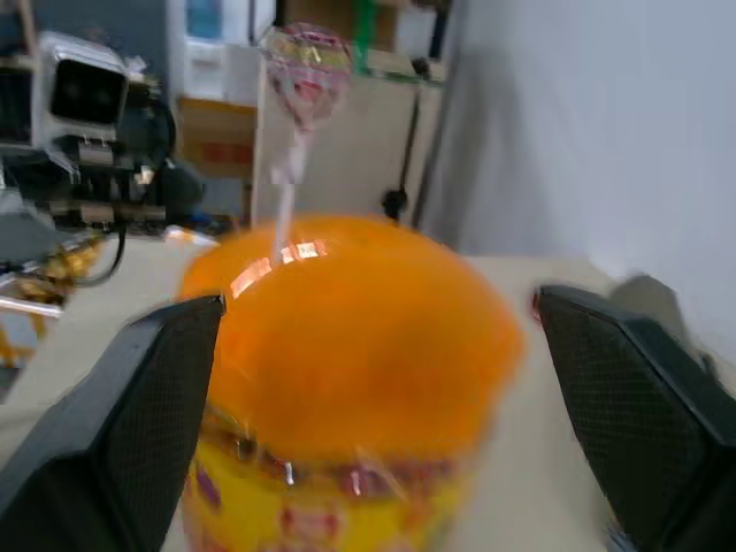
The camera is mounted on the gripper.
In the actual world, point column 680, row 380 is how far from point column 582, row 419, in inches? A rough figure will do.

1 in

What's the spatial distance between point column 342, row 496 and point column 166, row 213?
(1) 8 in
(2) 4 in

1

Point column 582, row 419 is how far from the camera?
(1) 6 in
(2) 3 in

2

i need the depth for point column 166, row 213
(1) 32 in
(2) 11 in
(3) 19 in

2

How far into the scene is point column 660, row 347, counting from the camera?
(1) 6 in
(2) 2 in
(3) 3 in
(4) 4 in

3

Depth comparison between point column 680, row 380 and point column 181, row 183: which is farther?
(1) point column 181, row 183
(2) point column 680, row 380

1

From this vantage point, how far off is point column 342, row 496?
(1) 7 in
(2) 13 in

1

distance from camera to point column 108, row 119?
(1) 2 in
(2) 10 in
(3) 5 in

2

